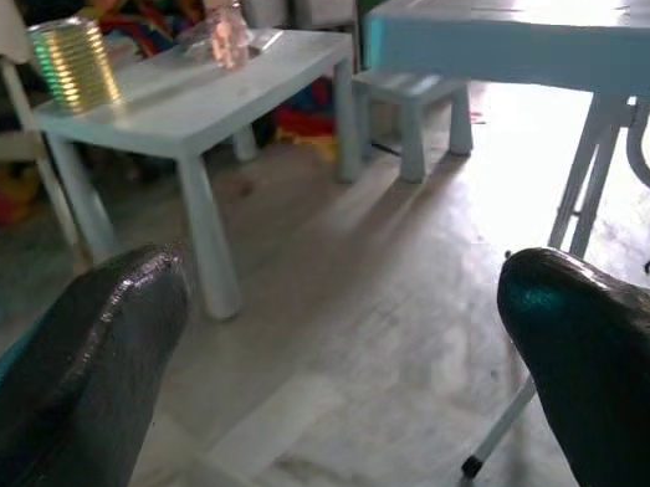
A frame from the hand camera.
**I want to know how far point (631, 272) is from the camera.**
Roughly 120.3 centimetres.

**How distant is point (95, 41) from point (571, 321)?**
Around 121.6 centimetres.

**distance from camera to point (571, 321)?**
Somewhere near 8.2 centimetres.

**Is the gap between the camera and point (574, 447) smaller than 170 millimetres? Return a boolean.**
True

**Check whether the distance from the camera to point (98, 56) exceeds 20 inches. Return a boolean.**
True

